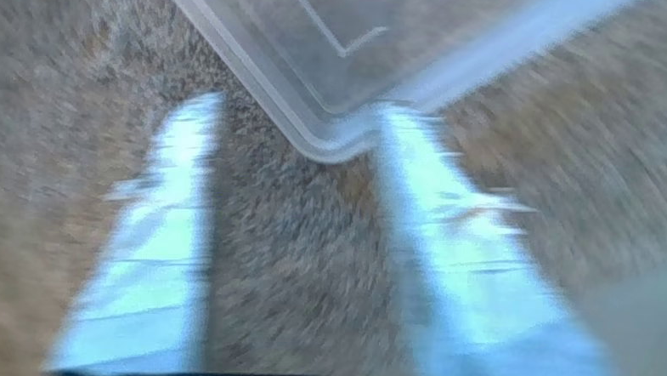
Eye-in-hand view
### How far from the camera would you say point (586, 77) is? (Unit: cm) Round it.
18cm

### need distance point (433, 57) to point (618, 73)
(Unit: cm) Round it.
5cm

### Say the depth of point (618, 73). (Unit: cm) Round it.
17cm

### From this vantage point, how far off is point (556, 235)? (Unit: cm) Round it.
20cm

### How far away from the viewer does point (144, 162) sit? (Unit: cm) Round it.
22cm

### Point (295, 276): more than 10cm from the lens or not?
yes

